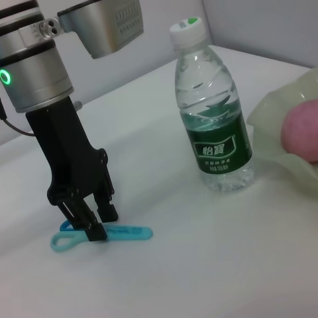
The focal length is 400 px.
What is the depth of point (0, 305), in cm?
40.1
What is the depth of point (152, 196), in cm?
46.8
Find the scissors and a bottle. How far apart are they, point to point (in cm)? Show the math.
Scissors: pixel (129, 232), depth ≈ 41.9 cm
Bottle: pixel (215, 127), depth ≈ 37.6 cm
Gap in the image plane ≈ 13.5 cm
Depth gap = 41.9 − 37.6 = 4.3 cm
Total distance = √(gap in the image plane² + depth gap²) = √(13.5² + 4.3²) = 14.2 cm
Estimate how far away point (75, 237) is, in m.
0.451
